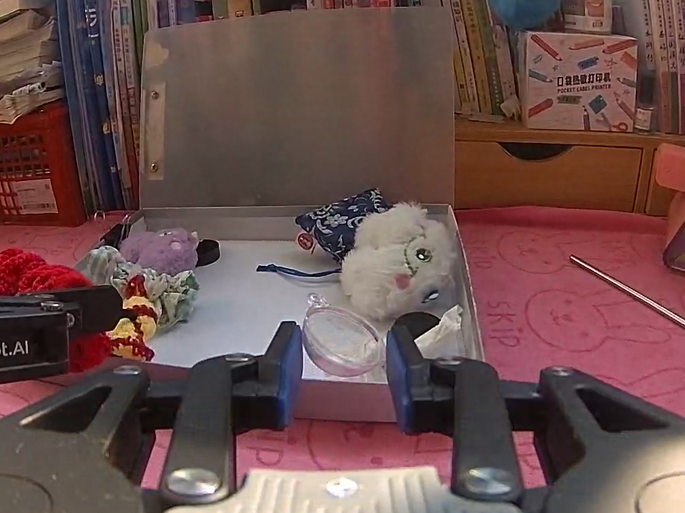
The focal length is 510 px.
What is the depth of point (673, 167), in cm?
37.7
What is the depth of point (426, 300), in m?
0.332
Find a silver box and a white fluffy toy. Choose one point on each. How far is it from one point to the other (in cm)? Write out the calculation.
Silver box: pixel (271, 117), depth ≈ 47.0 cm
White fluffy toy: pixel (400, 264), depth ≈ 33.5 cm
Difference in the image plane ≈ 16.3 cm
Depth difference = 47.0 - 33.5 = 13.5 cm
Total distance = √(difference in the image plane² + depth difference²) = √(16.3² + 13.5²) = 21.2 cm
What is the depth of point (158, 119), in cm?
48.3
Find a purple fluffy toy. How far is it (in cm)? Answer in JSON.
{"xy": [169, 252], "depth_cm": 37.8}
